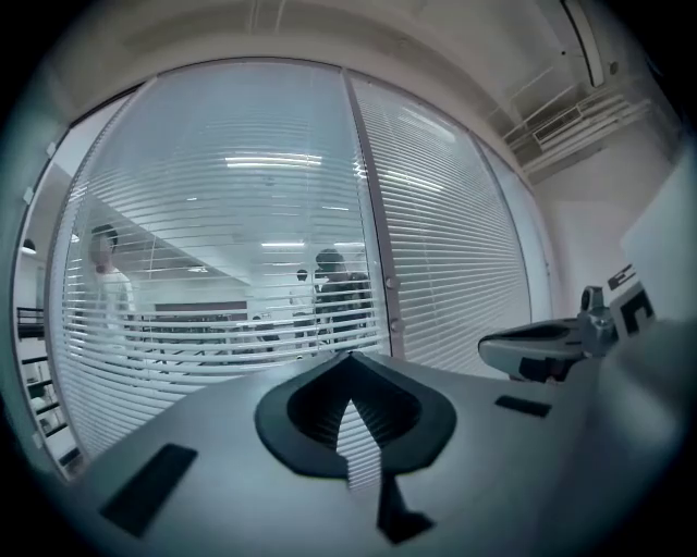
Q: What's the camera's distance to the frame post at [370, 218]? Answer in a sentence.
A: The camera's distance to the frame post at [370, 218] comes out to 39.4 centimetres.
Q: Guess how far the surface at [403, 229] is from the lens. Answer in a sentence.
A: The surface at [403, 229] sits 41.9 centimetres from the camera.
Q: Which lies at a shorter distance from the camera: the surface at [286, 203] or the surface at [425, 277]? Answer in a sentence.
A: Of the surface at [425, 277] and the surface at [286, 203], the one nearer the lens is the surface at [286, 203].
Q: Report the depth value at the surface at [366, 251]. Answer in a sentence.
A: The distance from the camera to the surface at [366, 251] is 37.5 centimetres.
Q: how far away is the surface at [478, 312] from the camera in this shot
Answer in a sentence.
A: The camera is separated from the surface at [478, 312] by 46.3 centimetres.
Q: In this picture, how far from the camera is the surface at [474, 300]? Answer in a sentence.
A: The scene depth at the surface at [474, 300] is 46.5 centimetres.
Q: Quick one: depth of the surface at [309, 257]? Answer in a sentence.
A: The surface at [309, 257] sits 33.3 centimetres from the camera.
